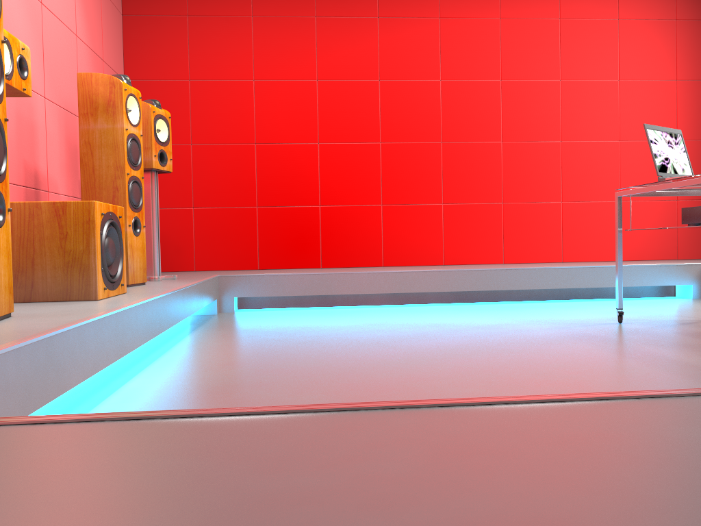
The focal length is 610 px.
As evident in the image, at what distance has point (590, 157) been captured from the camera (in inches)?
198

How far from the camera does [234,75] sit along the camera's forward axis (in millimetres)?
4785

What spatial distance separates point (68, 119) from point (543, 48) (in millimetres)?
3642

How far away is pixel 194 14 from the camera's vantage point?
475 centimetres

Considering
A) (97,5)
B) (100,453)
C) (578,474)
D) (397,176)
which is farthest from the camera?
(397,176)

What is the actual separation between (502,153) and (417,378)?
11.3 ft

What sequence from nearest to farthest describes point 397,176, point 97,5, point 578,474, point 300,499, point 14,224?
point 300,499 → point 578,474 → point 14,224 → point 97,5 → point 397,176

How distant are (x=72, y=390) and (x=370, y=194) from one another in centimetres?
332

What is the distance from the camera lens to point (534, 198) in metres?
5.00

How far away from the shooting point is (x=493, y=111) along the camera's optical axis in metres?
4.95

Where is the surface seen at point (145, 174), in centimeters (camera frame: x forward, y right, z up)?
(355, -120, 51)

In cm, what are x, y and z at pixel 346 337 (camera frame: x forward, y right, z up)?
(285, -2, -35)

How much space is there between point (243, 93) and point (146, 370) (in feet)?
10.3

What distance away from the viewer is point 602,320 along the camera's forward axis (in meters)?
3.24

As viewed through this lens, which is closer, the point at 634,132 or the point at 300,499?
the point at 300,499

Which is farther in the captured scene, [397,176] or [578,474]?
[397,176]

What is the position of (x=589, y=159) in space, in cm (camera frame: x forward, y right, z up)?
(503, 198, 86)

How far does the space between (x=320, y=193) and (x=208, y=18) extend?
1.62 meters

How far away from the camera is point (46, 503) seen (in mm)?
436

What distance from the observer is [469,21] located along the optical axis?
4921 mm

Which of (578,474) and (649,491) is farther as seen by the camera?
(578,474)

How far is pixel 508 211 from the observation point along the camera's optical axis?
4988 mm

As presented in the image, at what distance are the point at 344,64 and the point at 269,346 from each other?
2975mm
